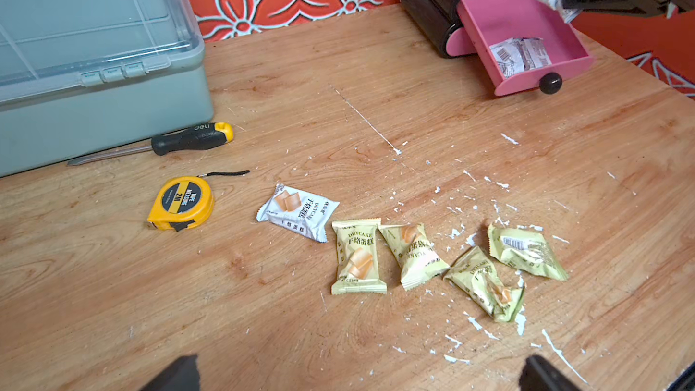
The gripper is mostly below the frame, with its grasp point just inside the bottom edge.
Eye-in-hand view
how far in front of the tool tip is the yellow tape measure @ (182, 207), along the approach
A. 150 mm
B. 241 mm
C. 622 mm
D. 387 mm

B.

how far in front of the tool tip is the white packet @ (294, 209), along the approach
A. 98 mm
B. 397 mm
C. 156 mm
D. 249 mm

D.

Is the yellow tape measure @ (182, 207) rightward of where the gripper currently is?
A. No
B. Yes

A.

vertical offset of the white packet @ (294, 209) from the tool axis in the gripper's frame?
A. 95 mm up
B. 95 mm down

B.

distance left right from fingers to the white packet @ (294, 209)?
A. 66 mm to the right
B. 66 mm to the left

B.

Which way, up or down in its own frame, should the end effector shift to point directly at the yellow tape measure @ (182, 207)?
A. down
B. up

A.

